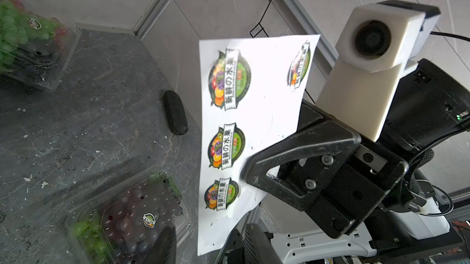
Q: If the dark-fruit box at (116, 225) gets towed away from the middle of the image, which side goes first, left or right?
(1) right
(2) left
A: 2
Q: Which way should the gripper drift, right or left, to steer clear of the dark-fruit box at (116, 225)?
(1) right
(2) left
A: 1
